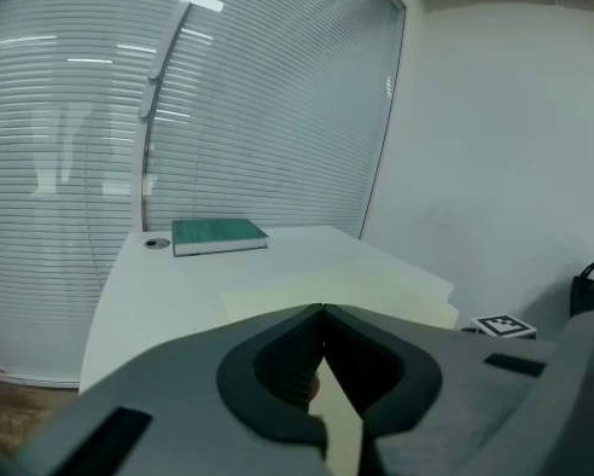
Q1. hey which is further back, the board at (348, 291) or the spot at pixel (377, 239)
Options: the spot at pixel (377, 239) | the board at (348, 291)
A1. the spot at pixel (377, 239)

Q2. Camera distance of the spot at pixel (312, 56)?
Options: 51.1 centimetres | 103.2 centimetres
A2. 51.1 centimetres

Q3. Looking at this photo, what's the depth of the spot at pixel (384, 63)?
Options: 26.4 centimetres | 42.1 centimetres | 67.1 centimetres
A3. 67.1 centimetres

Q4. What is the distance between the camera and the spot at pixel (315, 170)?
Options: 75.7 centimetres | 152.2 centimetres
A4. 75.7 centimetres

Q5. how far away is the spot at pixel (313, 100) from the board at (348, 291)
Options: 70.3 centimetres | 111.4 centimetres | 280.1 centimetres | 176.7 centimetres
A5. 70.3 centimetres

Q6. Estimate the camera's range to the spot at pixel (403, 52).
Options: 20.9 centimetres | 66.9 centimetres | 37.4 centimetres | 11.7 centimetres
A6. 66.9 centimetres

